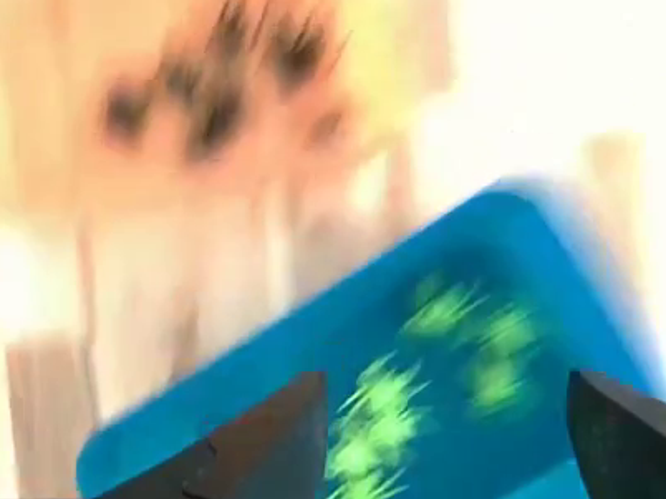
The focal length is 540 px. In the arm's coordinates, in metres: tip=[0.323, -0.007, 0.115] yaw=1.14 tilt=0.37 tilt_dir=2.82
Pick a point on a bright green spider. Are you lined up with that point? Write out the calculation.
Bright green spider: pixel (496, 373)
Going straight down, the gripper lands at: (441, 343)
Gap right in the picture ≈ 0.025 m
Gap up in the picture ≈ -0.013 m
Picture right, in the arm's axes = (cos(yaw), sin(yaw)) = (cos(1.14), sin(1.14)) = (0.418, 0.909)
Picture up, in the arm's axes = (-sin(yaw), cos(yaw)) = (-0.909, 0.418)
Move = gap right · picture right + gap up · picture up = 0.025 · (0.418, 0.909) + (-0.013) · (-0.909, 0.418) = (0.022, 0.017) m
New position = tip + move = (0.323, -0.007) + (0.022, 0.017) = (0.345, 0.010) m
Length of the move = √(0.022² + 0.017²) = 0.028 m
Lined up (within 0.02 m)? 0.028 ≥ 0.02, so no
